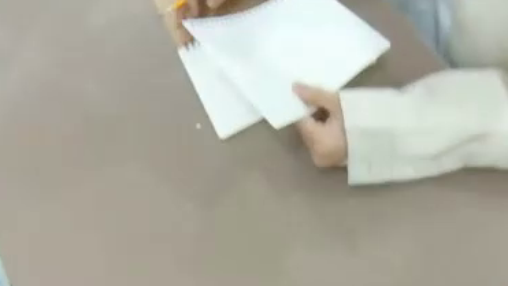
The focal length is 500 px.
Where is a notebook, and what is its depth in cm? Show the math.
Pixel: (245, 59)
Edges: (195, 87), (370, 26)
Apparent span = sqrt((370 - 195)**2 + (87 - 26)**2) = 185 px
Actual span ~ 22.7 cm
Depth = focal length * actual span / apparent span = 500 * 22.7 / 185 = 61.4 cm
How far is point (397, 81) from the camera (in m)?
0.564
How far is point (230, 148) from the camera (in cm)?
56.1
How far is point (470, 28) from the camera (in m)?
0.545
